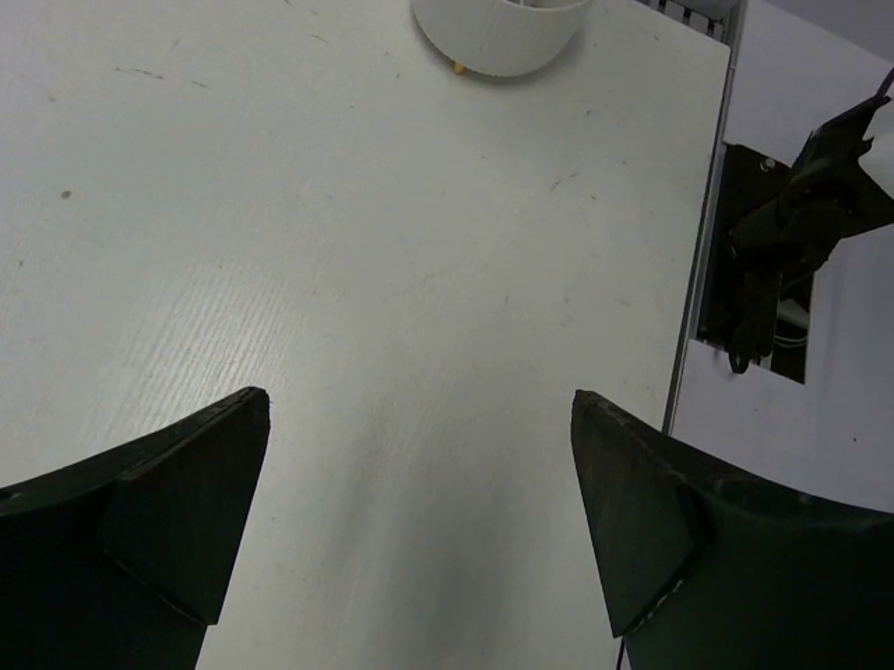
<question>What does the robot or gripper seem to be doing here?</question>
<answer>The open, empty gripper is over a mostly bare white surface, perhaps about to reach for something, but no clear task is visible.</answer>
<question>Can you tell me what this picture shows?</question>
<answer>Two dark gripper fingers are spread open over a scuffed white tabletop, with part of a round white container at the top edge and a black object in a dark opening on the right.</answer>
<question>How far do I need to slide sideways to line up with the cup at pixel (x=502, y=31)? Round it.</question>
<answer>5 centimetres to the right, more or less.</answer>
